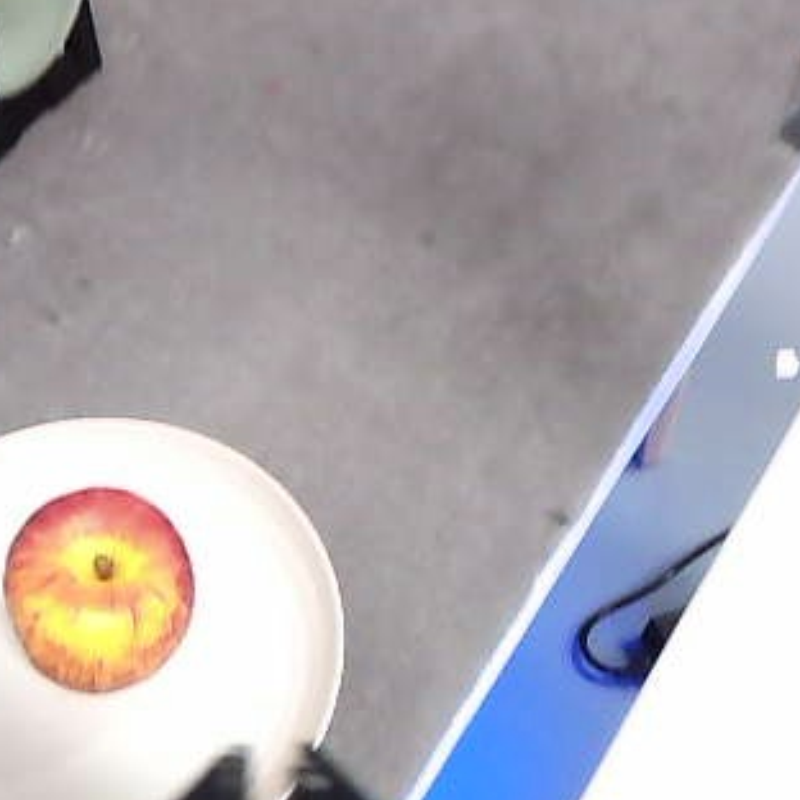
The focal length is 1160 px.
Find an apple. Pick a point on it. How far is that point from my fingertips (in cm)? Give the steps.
Where the fingertips would meet: at (269, 783), depth ~ 13.3 cm
Apple: at (101, 573), depth ~ 43.8 cm
Ahead = object depth - fingertip depth = 43.8 - 13.3 = 30.5 cm
Right of the fingertips ~ -6.3 cm
Down from the fingertips ~ -1.7 cm
Distance = sqrt(ahead**2 + right**2 + down**2) = sqrt(30.5**2 + (-6.3)**2 + (-1.7)**2) = 31.2 cm
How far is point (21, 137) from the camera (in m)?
0.608
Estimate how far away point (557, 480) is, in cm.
49.5
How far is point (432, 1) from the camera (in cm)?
64.5
